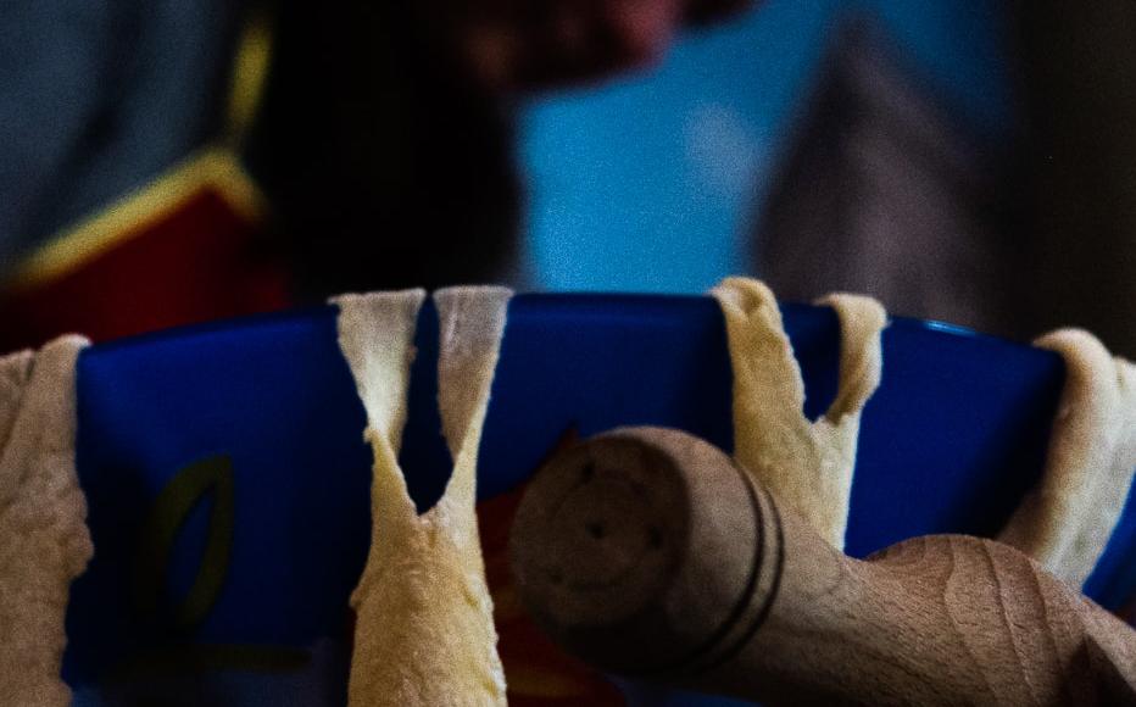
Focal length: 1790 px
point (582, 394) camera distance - 0.388 m
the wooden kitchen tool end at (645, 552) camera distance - 0.282 m
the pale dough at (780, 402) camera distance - 0.388 m
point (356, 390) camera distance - 0.389 m
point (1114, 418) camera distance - 0.421 m
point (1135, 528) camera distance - 0.443 m
